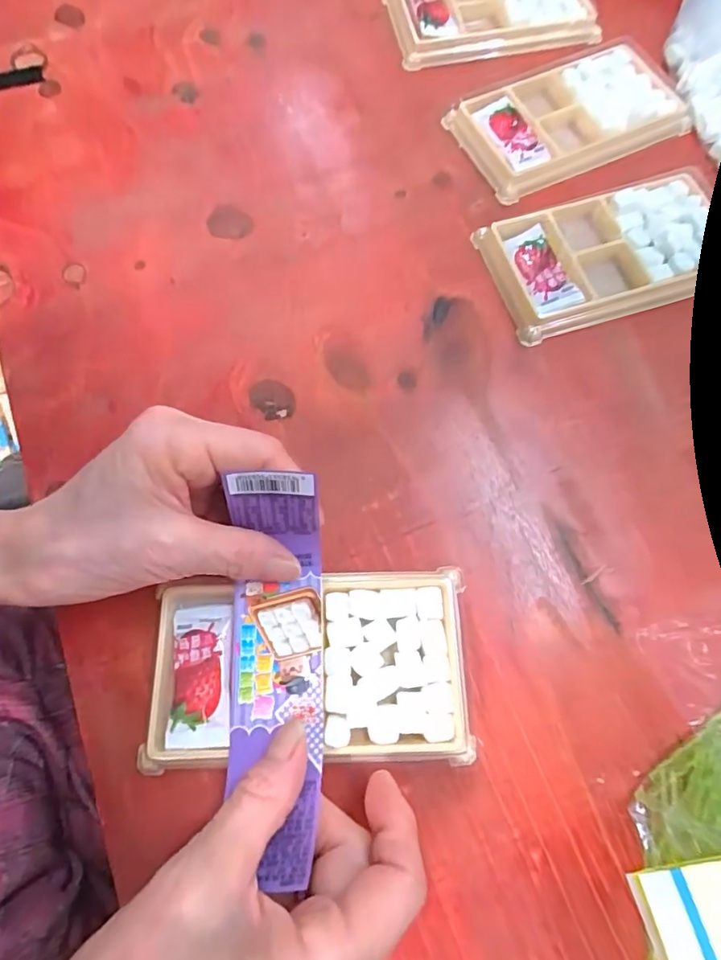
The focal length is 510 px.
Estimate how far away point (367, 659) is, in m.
0.212
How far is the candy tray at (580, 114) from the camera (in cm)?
32.0
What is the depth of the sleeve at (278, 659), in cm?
20.1
